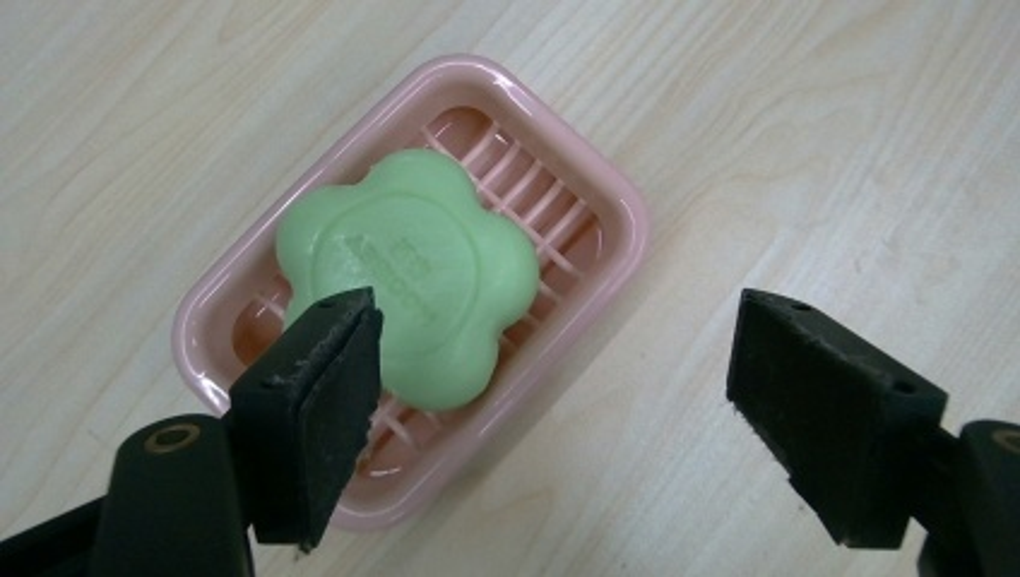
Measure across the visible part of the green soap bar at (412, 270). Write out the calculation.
Physical size: about 5.7 cm
Edge pixels: (304, 197), (501, 330)
Size in pixels = sqrt((501 - 304)^2 + (330 - 197)^2) = 238 px
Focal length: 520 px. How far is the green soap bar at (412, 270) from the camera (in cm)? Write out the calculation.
Distance = focal length * physical size / size in pixels = 520 * 5.7 / 238 = 12.5 cm
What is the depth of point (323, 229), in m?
0.12
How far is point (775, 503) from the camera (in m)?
0.17
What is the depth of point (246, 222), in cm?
17.3
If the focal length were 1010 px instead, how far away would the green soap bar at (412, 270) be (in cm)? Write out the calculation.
Distance = focal length * physical size / size in pixels = 1010 * 5.7 / 238 = 24.2 cm
